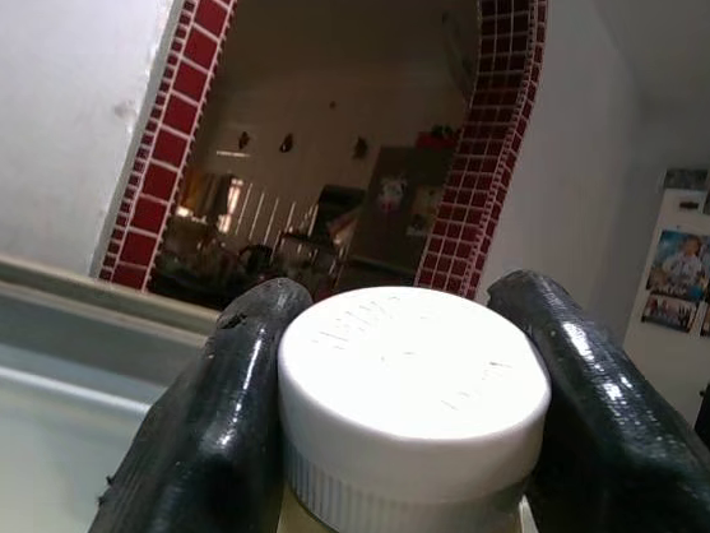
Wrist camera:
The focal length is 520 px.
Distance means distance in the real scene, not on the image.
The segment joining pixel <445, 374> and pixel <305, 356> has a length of 1.9 cm.
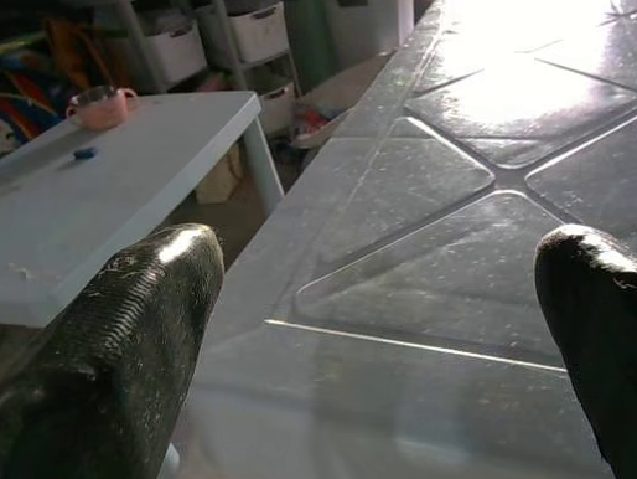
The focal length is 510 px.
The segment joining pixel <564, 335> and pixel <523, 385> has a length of 5.5 cm.
